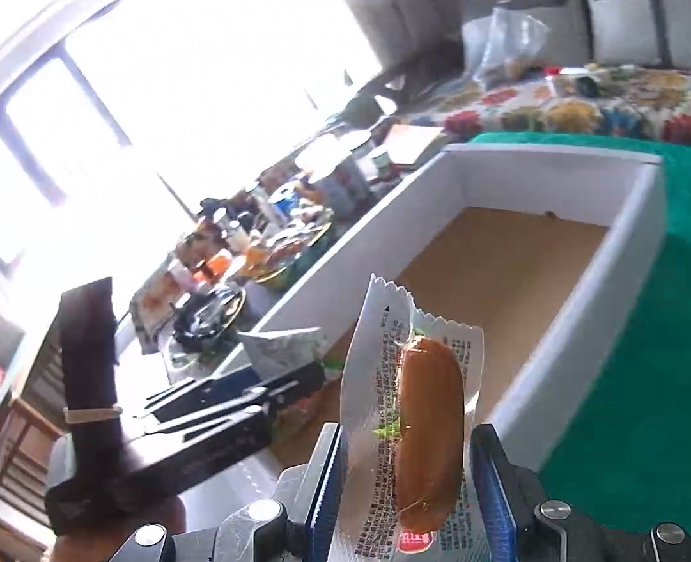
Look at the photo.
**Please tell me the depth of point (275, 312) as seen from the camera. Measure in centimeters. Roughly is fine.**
45 cm.

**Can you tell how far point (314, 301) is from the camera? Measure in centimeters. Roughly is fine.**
47 cm.

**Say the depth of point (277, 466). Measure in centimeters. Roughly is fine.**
36 cm.

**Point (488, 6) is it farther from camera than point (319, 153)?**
Yep.

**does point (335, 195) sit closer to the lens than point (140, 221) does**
Yep.

